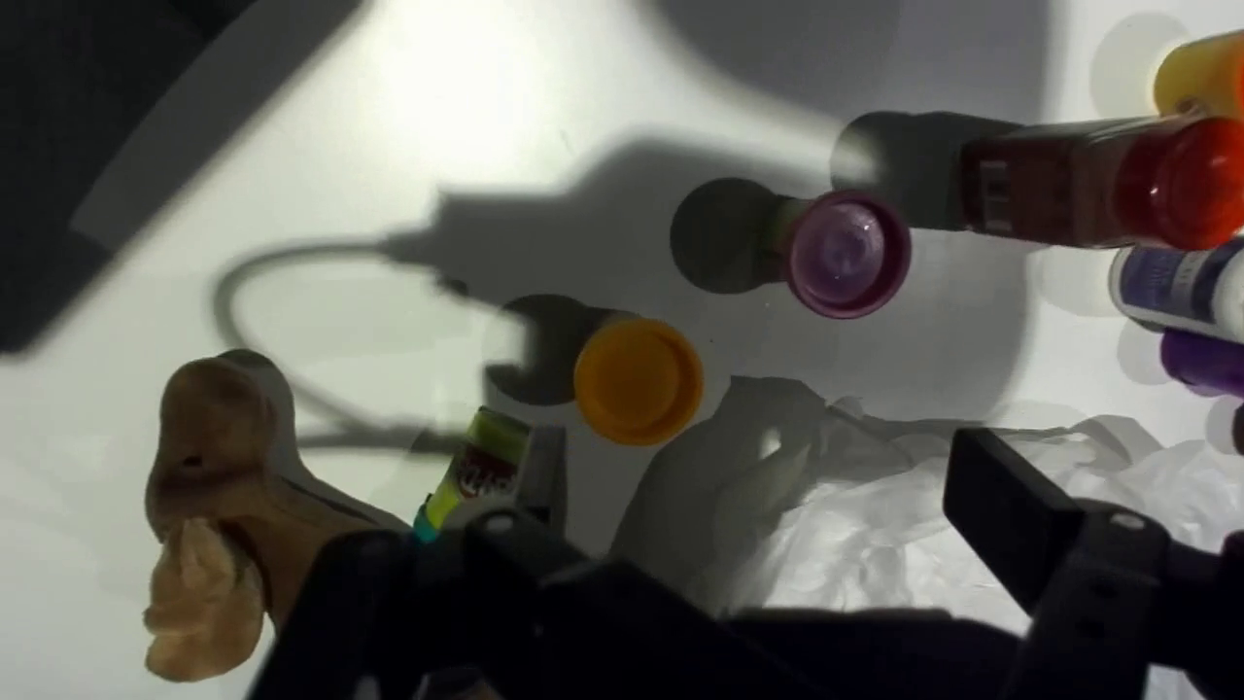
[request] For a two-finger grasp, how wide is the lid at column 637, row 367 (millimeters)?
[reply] I'd estimate 50 mm.
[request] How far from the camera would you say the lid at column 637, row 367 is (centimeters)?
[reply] About 27.7 cm.
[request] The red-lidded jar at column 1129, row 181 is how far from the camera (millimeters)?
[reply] I'd say 239 mm.
